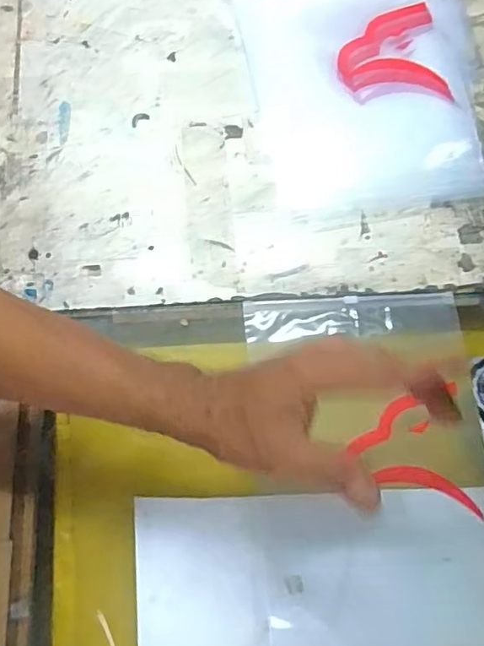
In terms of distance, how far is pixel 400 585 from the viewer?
497 mm

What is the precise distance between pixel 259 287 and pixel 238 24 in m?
0.31

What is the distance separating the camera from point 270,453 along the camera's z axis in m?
0.32

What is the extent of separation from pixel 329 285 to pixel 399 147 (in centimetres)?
16.7

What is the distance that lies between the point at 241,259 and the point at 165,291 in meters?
0.08

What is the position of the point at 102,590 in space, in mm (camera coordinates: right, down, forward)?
(-127, 233, 510)

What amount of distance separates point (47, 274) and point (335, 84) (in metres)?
0.37

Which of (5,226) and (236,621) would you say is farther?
(5,226)

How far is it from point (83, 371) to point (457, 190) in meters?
0.42

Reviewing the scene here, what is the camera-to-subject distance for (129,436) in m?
0.54

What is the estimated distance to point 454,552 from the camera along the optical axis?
0.50 m

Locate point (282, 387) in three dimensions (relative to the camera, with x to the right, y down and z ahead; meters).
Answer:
(0.021, 0.034, 0.328)

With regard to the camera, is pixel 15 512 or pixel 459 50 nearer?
pixel 15 512

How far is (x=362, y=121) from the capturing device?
58.8 cm

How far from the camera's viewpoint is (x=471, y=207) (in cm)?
57.8

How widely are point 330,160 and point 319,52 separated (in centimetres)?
12.6

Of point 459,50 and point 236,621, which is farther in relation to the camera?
point 459,50

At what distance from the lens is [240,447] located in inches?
12.77

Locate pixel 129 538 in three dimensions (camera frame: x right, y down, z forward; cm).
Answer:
(-10.6, 19.1, 52.0)

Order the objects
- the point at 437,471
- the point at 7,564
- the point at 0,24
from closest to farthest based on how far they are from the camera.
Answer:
the point at 7,564
the point at 437,471
the point at 0,24

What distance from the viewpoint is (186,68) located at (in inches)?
23.25

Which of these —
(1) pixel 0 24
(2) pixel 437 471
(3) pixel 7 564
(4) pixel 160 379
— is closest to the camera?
(4) pixel 160 379

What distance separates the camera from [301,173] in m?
0.57
